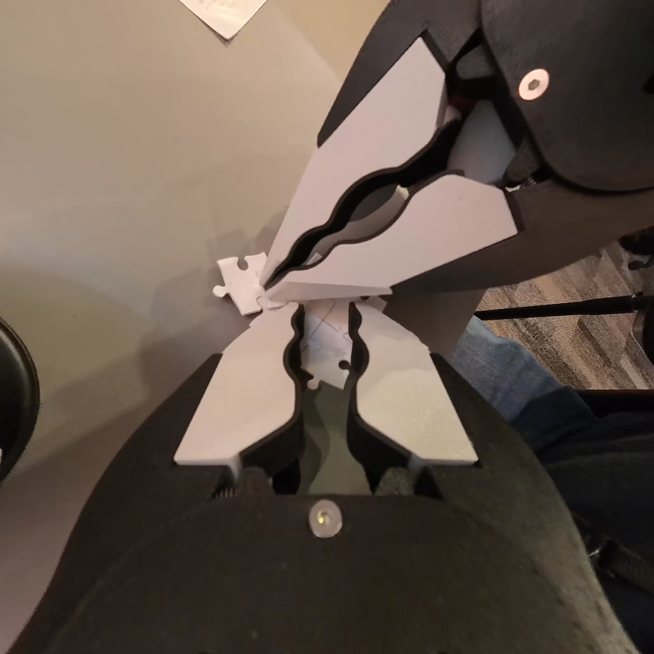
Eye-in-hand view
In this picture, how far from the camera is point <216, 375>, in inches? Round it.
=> Around 3in.
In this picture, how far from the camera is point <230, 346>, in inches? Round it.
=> Around 4in.
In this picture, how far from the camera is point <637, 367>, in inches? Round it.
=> Around 70in.
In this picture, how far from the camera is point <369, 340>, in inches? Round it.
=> Around 4in.
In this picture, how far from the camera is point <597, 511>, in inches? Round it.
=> Around 6in.
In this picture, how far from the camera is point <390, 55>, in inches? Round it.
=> Around 3in.
